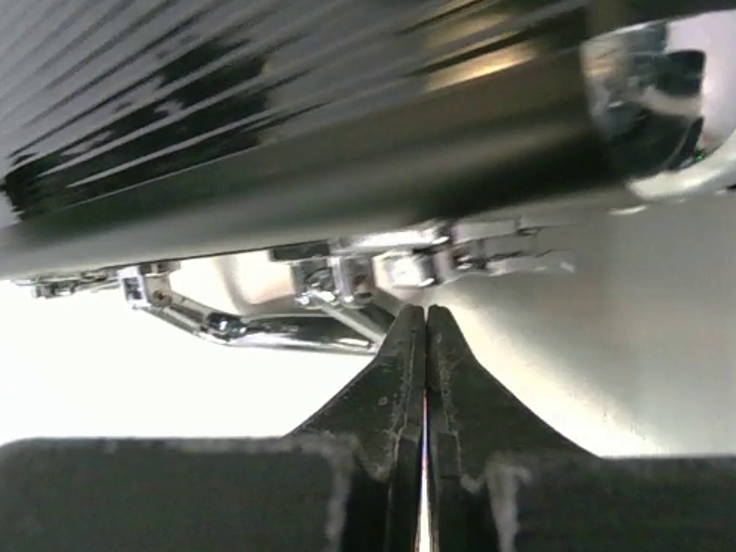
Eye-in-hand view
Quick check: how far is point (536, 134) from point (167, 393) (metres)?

0.250 m

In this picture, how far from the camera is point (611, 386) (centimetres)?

13.2 cm

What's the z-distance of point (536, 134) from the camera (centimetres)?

6.7 cm

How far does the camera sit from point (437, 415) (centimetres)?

8.6 cm

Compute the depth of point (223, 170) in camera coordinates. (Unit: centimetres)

10.9 cm

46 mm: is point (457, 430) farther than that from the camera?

yes

